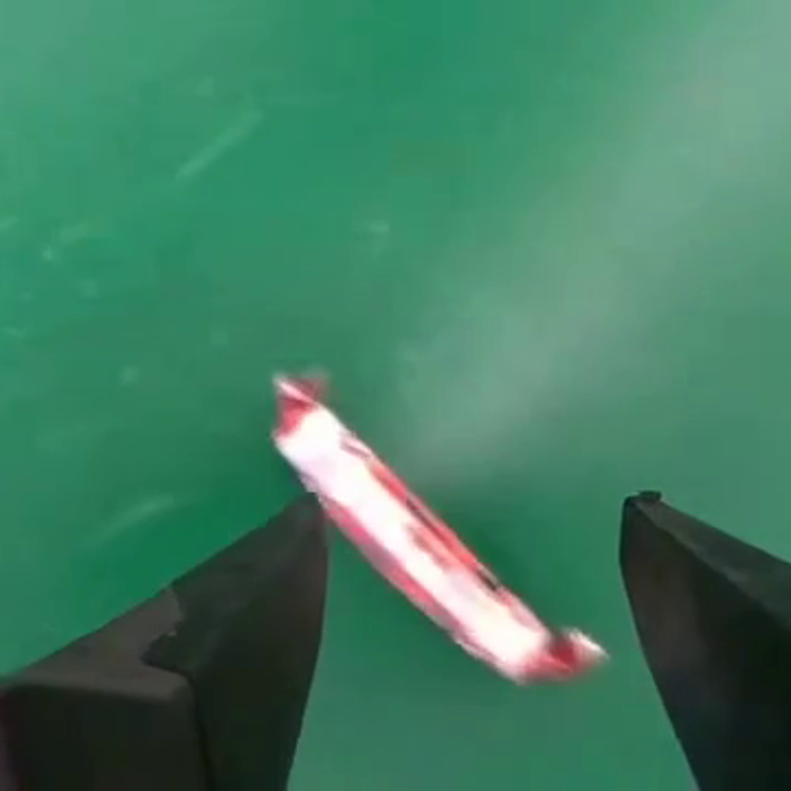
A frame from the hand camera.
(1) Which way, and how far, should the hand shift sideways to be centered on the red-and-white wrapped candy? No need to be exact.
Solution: Left by 1 centimetre
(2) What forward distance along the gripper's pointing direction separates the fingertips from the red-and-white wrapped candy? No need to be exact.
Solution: 2 centimetres
